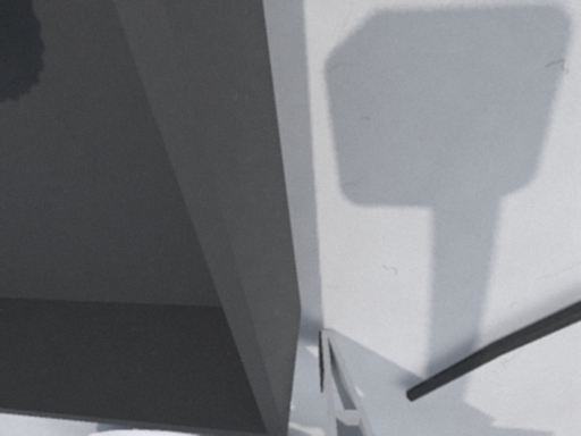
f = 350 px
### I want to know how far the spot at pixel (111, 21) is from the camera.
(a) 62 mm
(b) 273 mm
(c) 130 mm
a

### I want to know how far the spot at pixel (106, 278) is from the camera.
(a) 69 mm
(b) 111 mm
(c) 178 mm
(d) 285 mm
b

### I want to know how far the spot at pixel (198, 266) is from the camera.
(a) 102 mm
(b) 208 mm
a

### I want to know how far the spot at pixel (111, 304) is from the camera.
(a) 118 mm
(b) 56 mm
a

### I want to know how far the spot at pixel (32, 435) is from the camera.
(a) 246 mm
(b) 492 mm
a

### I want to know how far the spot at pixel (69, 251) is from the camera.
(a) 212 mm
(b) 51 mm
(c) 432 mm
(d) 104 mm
d

